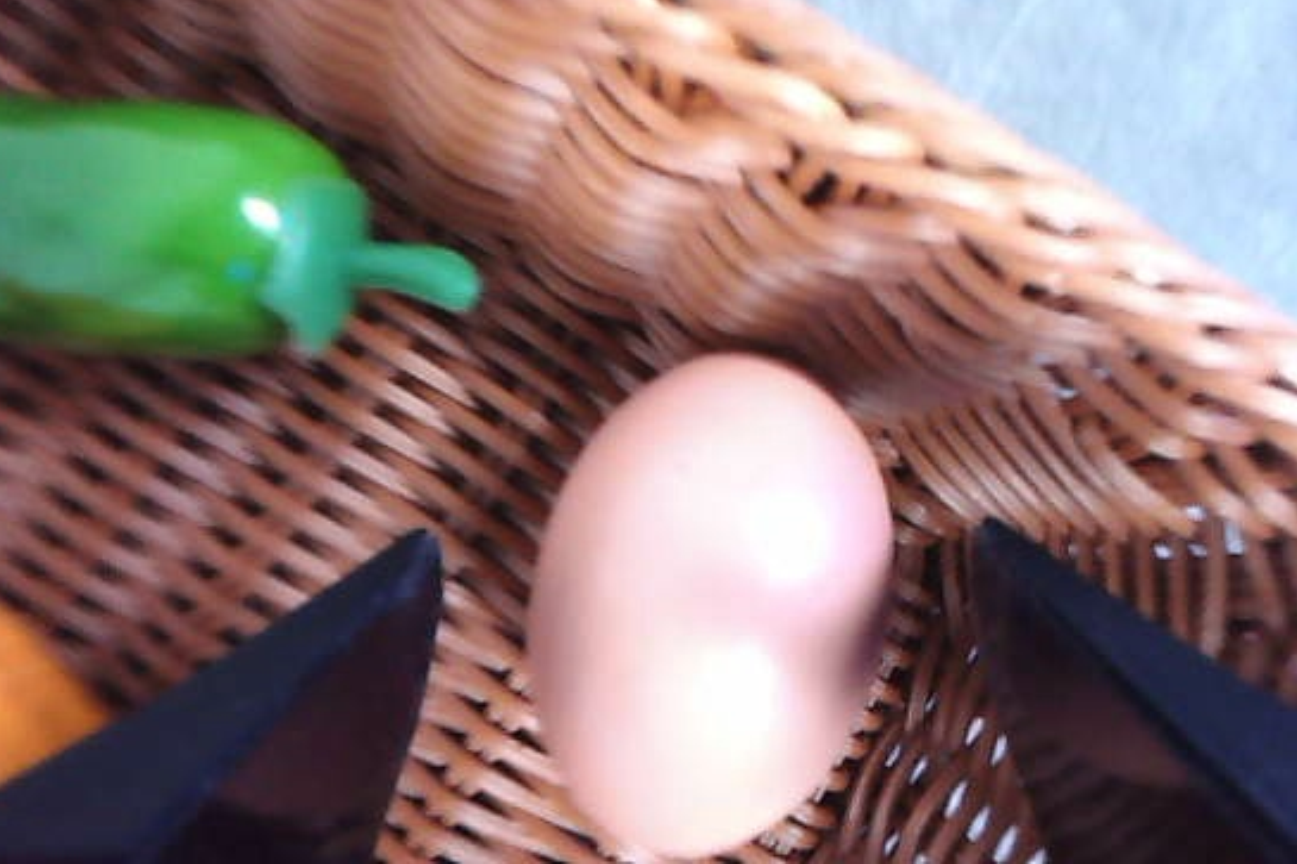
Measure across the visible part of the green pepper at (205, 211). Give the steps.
Real size ≈ 2.9 cm
Edge pixels: (199, 356), (210, 109)
Size in the image = √((210 - 199)² + (356 - 109)²) = 247 px
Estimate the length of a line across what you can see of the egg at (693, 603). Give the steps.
Real size ≈ 4.3 cm
Edge pixels: (536, 577), (881, 635)
Size in the image = √((881 - 536)² + (635 - 577)²) = 350 px
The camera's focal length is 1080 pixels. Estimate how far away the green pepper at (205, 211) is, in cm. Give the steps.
Distance = focal length · real size / size in the image = 1080 · 2.9 / 247 = 12.7 cm
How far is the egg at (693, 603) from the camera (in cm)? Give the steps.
Distance = focal length · real size / size in the image = 1080 · 4.3 / 350 = 13.3 cm
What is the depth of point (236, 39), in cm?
15.1
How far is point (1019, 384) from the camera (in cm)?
13.1
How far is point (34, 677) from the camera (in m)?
0.13
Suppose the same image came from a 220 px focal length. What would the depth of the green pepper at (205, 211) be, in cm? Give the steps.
Distance = focal length · real size / size in the image = 220 · 2.9 / 247 = 2.6 cm
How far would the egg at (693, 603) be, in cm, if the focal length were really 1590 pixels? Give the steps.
Distance = focal length · real size / size in the image = 1590 · 4.3 / 350 = 19.5 cm
